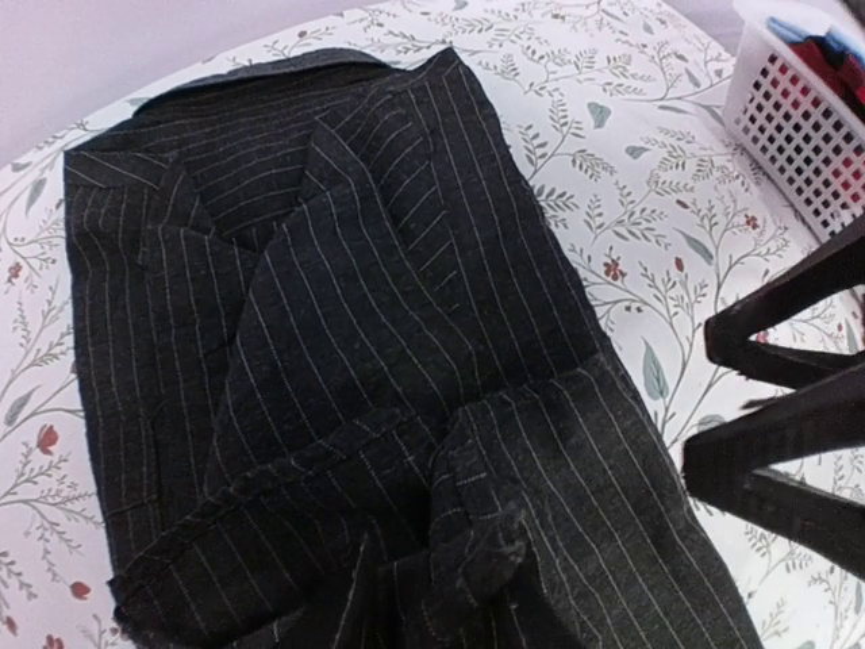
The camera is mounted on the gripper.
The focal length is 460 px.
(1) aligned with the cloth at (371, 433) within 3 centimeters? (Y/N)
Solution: Y
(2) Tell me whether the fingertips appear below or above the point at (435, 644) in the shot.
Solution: The fingertips appear above the point at (435, 644) in the shot.
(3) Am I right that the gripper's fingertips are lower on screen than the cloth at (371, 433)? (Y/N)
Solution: Y.
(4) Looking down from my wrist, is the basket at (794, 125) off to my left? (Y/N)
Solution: N
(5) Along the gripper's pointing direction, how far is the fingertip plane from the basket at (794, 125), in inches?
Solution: Something like 8.0 inches.
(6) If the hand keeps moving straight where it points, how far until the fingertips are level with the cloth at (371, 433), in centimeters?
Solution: Roughly 3.9 centimeters ahead of the tips.
